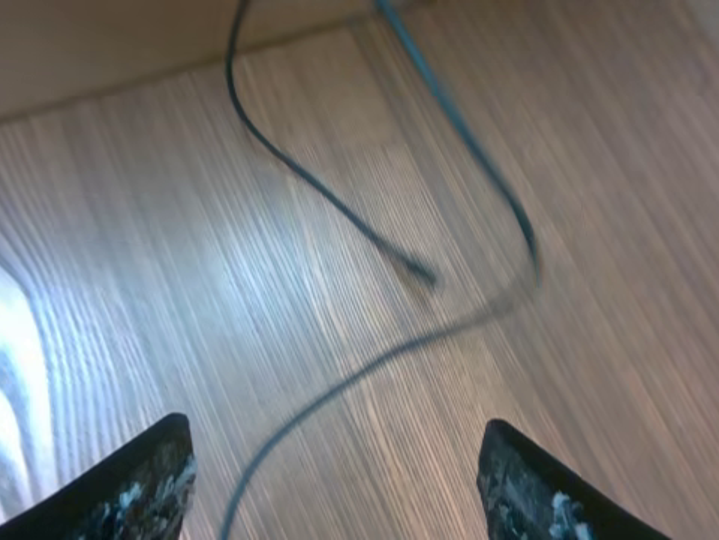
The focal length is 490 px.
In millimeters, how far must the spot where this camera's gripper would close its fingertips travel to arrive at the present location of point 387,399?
235

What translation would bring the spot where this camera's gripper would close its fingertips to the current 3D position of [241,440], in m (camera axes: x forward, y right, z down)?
(0.212, -0.071, 0.074)

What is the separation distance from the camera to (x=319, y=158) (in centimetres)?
35.8

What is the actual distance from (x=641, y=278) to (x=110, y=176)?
39.4 cm

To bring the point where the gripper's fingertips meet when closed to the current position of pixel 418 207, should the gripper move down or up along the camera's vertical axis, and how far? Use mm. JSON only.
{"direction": "up", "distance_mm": 79}

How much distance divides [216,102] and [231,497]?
27.4 cm

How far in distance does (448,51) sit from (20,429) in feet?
1.336

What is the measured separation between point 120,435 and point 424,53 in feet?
1.166

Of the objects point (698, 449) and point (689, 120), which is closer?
point (698, 449)

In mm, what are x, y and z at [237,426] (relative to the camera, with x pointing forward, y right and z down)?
(308, -78, 100)

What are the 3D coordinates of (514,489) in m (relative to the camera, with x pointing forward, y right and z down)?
(0.080, 0.025, 0.036)

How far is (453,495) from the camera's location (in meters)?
0.314

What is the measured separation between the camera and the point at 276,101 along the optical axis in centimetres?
36.5

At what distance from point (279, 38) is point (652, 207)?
0.317 m

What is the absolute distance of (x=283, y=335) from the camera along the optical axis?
325mm

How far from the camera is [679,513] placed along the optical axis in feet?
1.081

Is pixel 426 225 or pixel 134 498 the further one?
pixel 426 225

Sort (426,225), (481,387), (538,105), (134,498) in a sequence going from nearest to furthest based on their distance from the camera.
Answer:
(134,498) → (481,387) → (426,225) → (538,105)

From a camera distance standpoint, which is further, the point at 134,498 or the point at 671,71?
the point at 671,71

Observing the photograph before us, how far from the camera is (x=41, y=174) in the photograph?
0.331 meters

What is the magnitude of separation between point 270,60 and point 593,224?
0.907 feet

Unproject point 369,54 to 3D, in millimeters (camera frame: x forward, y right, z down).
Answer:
(384, 7, -170)

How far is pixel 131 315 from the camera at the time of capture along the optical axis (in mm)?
317

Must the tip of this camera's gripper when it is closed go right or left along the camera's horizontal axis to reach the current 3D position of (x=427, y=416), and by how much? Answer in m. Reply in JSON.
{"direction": "right", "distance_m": 0.049}

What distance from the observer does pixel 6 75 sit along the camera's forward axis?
11.95 inches

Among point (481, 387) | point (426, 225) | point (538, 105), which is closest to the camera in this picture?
point (481, 387)

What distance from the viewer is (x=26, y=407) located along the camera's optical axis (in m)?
0.296
